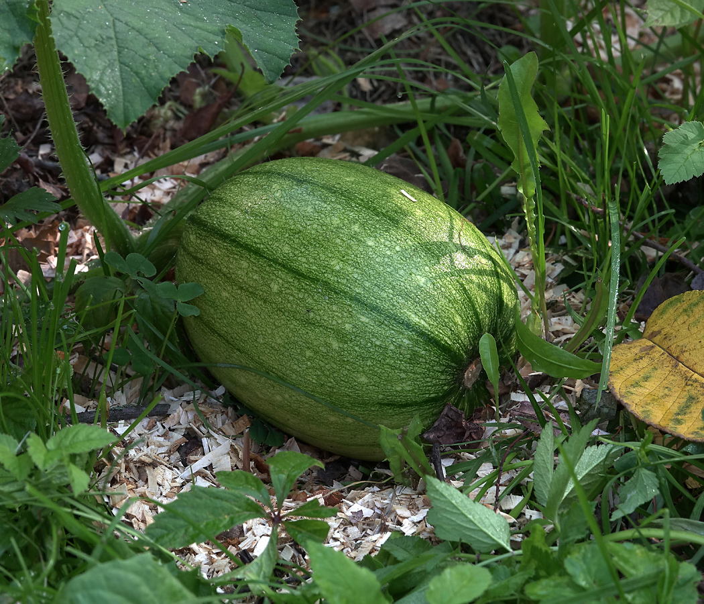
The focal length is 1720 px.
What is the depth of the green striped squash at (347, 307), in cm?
119.7
